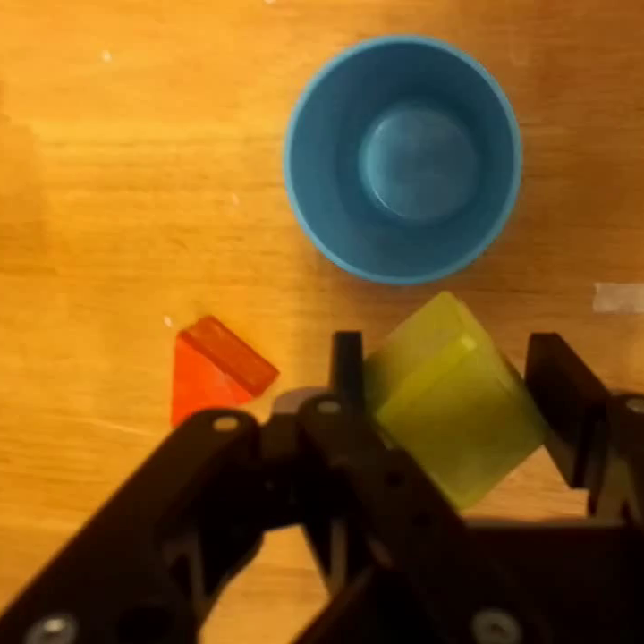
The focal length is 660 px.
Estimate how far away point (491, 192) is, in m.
0.258
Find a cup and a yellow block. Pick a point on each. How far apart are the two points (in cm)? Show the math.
Cup: pixel (326, 193), depth ≈ 27.1 cm
Yellow block: pixel (458, 416), depth ≈ 14.7 cm
Gap across the image ≈ 8.1 cm
Depth gap = 27.1 - 14.7 = 12.4 cm
Total distance = √(gap across the image² + depth gap²) = √(8.1² + 12.4²) = 14.8 cm
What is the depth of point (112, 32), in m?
0.326
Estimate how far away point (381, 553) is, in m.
0.084
